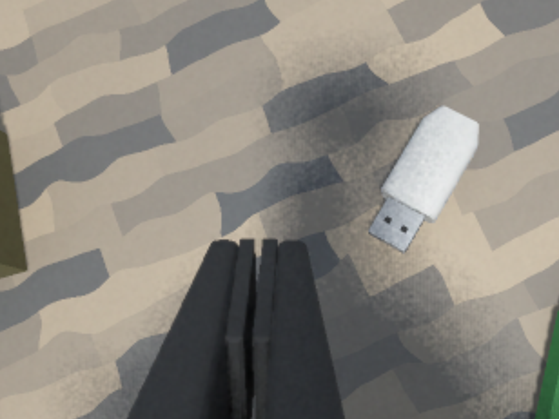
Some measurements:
I'd like the distance from the camera to pixel x=296, y=37. In inches, please. Roughly is fine. About 9 inches
How far is the USB stick at x=425, y=176 from where the picture was taken (inches)? Roughly is fine. About 8 inches
How far off is pixel x=532, y=180 from pixel x=296, y=37 (inches)? Roughly is fine. About 3 inches
What's the range from the camera to pixel x=98, y=327 (inches)? Roughly is fine. About 9 inches
From the camera, how far is pixel x=382, y=109 (inches)? Roughly is fine. About 9 inches
